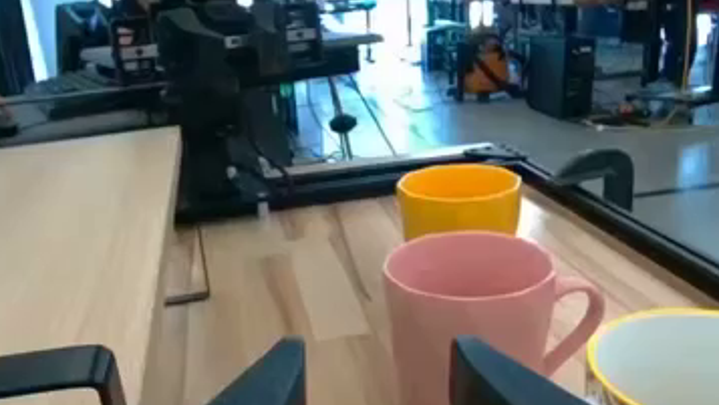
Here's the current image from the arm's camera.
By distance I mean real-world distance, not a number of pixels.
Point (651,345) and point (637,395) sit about 0.8 inches from each other.
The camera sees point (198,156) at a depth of 27.5 inches.
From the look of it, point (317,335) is 18.2 inches from the camera.
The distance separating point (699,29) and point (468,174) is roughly 190.7 inches.
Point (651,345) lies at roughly 9.7 inches from the camera.
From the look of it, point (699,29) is 183.0 inches from the camera.
